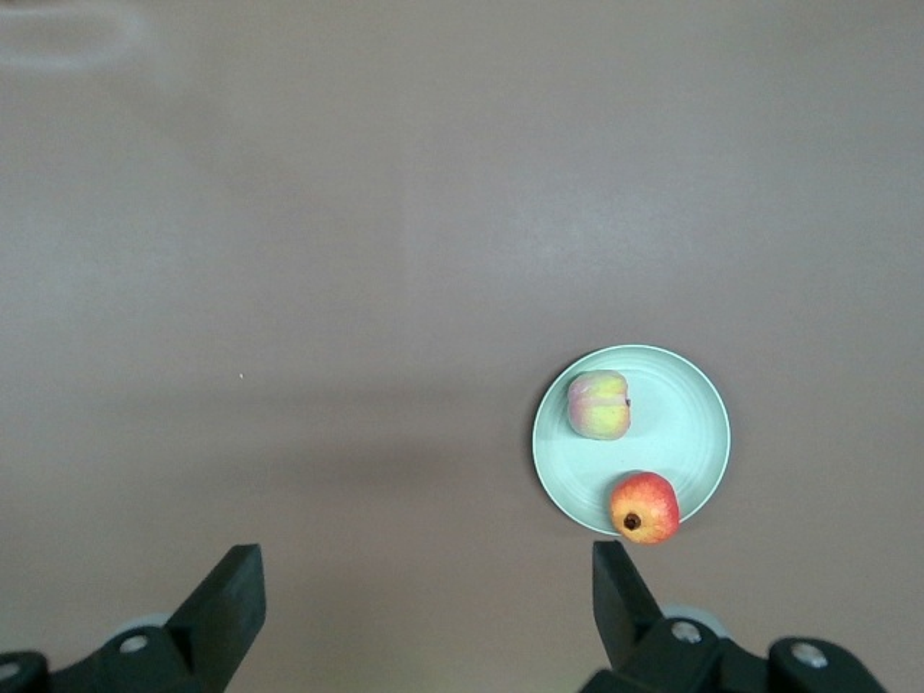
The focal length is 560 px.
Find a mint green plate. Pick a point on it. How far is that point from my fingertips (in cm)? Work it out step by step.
Where the fingertips would meet: pixel (428, 552), depth ≈ 16.4 cm
Mint green plate: pixel (679, 439), depth ≈ 64.9 cm
Ahead = object depth - fingertip depth = 64.9 - 16.4 = 48.5 cm
Right of the fingertips ≈ 26.0 cm
Down from the fingertips ≈ 4.6 cm
Distance = √(ahead² + right² + down²) = √(48.5² + 26.0² + 4.6²) = 55.2 cm
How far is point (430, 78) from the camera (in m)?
0.631
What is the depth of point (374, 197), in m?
0.648
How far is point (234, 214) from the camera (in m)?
0.660
